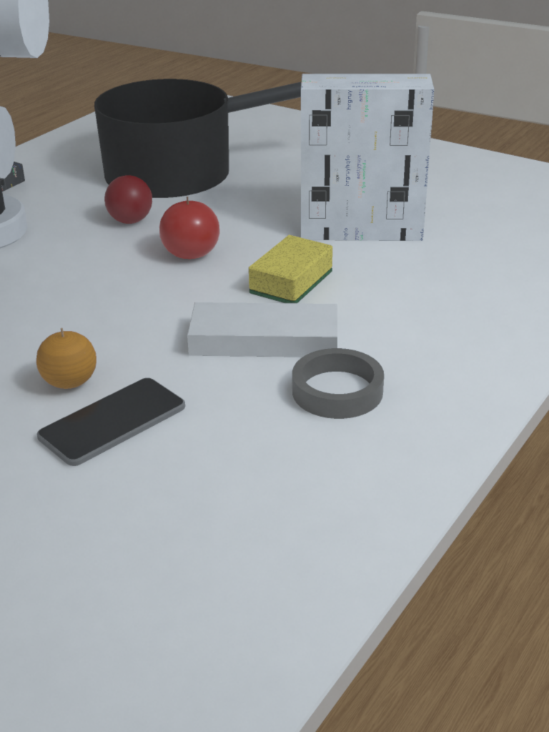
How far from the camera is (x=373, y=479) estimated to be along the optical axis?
962mm

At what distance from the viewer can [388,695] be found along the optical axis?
71.30 inches

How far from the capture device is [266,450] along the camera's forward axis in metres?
1.00

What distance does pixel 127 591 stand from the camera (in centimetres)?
84.8

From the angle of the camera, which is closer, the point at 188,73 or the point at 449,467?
the point at 449,467

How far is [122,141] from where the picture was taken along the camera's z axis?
146.4 cm

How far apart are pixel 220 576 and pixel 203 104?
3.117ft

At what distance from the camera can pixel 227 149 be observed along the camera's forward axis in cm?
154.5

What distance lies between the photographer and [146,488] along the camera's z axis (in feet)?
3.14

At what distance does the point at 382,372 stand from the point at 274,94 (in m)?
0.62

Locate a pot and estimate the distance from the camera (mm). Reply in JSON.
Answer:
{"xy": [176, 144], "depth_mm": 1457}

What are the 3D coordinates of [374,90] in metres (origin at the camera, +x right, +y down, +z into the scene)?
(0.124, -0.342, 1.259)

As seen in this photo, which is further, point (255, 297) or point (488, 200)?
point (488, 200)

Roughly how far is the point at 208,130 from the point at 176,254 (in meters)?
0.25

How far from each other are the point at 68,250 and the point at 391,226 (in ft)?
1.43

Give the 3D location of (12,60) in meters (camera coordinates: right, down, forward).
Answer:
(-1.283, -1.496, 4.962)

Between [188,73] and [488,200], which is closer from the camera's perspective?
[488,200]

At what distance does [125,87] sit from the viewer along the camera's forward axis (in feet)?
5.19
